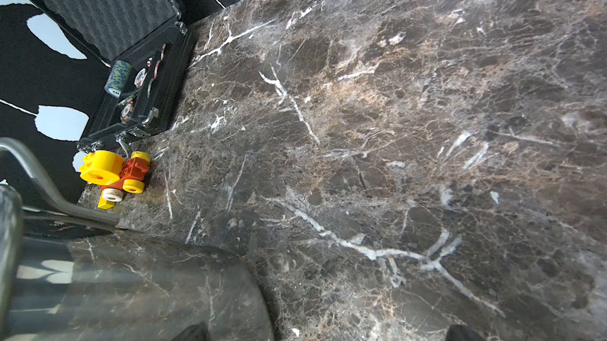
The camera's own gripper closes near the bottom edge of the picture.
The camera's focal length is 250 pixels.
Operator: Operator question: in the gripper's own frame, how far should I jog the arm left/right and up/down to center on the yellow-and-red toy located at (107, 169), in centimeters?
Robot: left by 33.3 cm; down by 4.7 cm
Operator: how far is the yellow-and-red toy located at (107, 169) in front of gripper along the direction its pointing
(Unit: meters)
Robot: roughly 0.284 m
